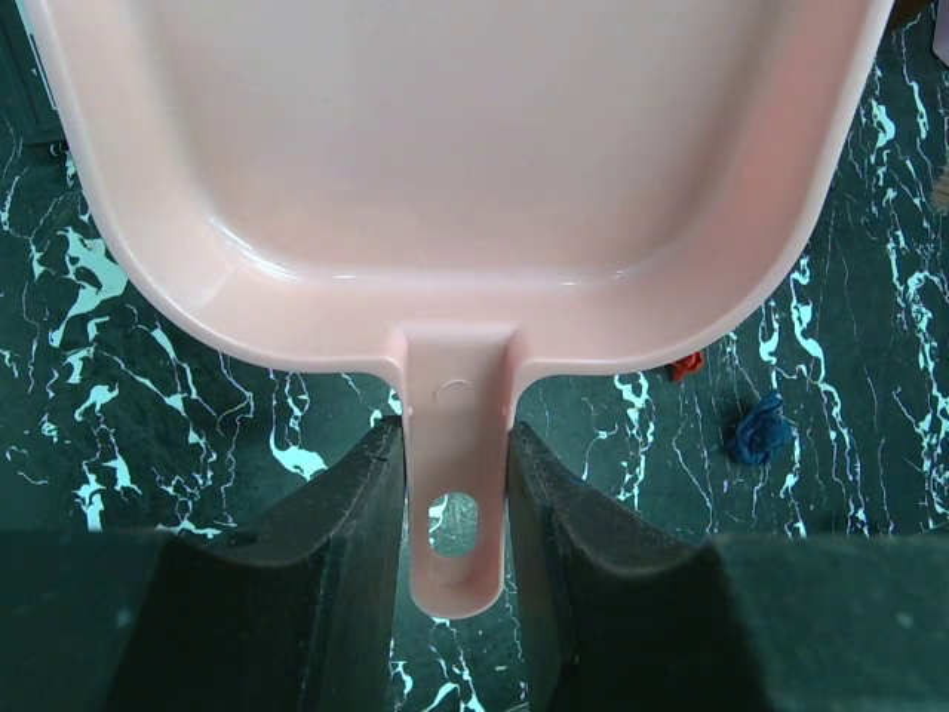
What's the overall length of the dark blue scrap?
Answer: ~1.8 inches
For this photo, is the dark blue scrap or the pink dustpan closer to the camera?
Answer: The pink dustpan
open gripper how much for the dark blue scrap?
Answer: ~1.1 inches
